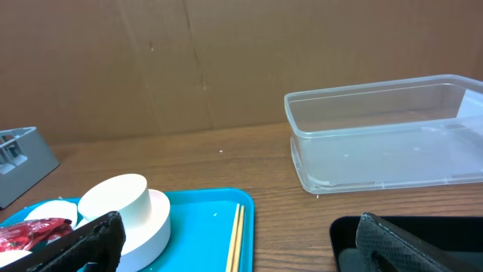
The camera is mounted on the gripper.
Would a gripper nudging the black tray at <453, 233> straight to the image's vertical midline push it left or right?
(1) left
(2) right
1

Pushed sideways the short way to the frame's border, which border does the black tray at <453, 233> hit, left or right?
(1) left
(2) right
2

